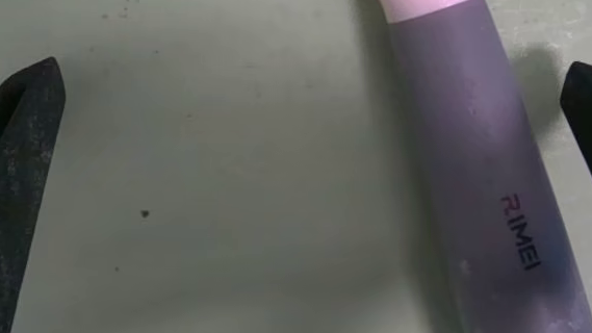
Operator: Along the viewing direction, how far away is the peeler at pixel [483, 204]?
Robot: Depth: 12.1 centimetres.
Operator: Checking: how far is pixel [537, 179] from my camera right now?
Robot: Roughly 12.0 centimetres.
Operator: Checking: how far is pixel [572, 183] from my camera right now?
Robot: The depth is 14.0 centimetres.
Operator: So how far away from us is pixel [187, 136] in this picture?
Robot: About 13.2 centimetres.
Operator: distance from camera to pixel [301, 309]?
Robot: 14.3 centimetres, roughly.
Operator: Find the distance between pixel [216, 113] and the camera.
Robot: It's 13.2 centimetres away.
